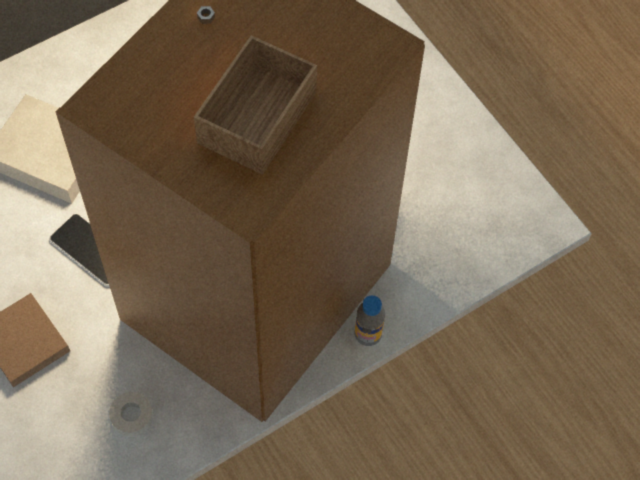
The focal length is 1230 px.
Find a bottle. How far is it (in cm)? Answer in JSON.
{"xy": [369, 321], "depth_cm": 193.6}
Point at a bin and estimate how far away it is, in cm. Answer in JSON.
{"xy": [256, 104], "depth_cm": 148.5}
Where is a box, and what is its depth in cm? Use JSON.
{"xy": [27, 340], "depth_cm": 198.1}
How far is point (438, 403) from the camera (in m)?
2.68
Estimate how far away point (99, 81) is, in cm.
150.0
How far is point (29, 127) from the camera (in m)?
2.14
